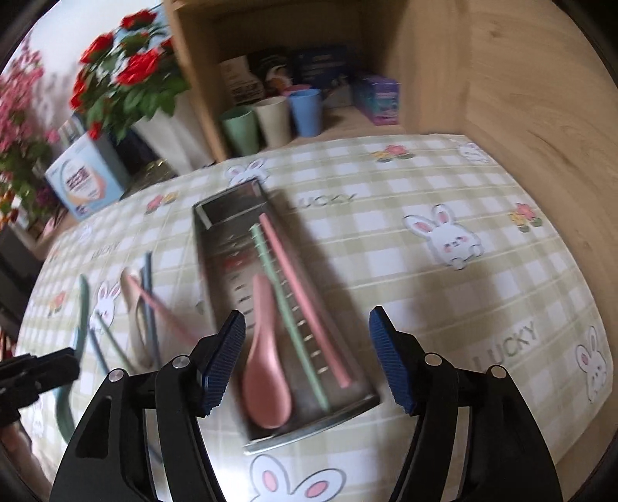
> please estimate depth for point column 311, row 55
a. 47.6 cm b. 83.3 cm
a
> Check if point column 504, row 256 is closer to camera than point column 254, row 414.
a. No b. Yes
a
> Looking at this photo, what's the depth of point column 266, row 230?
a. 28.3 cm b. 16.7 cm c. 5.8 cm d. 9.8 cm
a
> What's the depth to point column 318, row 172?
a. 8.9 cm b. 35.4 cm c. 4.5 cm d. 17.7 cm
b
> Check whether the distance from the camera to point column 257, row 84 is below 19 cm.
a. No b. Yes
a
